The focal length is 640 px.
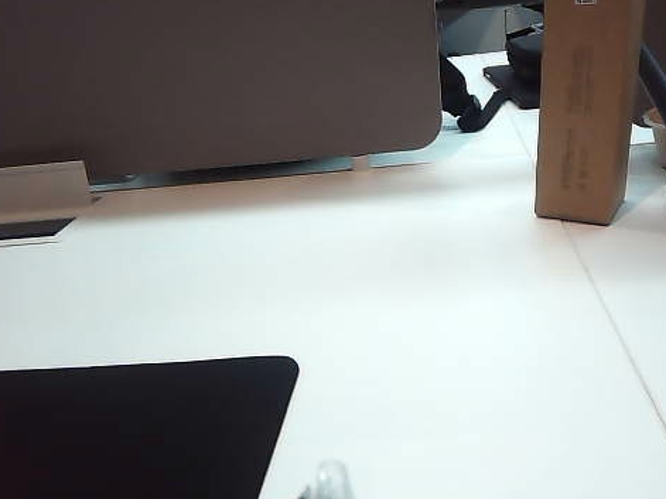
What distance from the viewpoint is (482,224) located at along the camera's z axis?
59.3 centimetres

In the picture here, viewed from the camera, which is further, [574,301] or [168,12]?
[168,12]

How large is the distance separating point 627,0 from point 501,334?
27.0cm

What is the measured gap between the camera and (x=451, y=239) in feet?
1.87

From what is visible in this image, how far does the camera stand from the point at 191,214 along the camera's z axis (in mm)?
717

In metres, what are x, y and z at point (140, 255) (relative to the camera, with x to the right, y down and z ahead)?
(-0.183, 0.006, 0.631)

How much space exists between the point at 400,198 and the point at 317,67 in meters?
0.18

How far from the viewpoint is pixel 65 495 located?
0.34 meters

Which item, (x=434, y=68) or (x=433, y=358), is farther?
(x=434, y=68)

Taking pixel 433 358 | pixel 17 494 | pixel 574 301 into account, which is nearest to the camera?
pixel 17 494

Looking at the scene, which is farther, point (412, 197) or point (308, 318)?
point (412, 197)

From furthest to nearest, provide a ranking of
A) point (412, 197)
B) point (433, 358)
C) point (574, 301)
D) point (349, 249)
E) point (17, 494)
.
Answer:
point (412, 197) → point (349, 249) → point (574, 301) → point (433, 358) → point (17, 494)

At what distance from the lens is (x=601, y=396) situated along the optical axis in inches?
13.98

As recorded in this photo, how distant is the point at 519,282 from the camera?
0.48 meters

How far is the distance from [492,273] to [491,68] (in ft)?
2.51

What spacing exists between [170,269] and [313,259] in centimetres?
13.0

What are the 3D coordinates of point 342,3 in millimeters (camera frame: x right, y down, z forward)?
(11, -260, 687)

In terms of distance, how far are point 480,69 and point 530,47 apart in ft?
0.80

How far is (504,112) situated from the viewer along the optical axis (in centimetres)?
94.5

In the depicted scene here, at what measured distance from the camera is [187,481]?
336mm

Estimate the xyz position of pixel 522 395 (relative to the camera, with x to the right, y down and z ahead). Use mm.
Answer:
(110, 84, 365)

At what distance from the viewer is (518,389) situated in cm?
37.1

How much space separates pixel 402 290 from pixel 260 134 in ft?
1.14
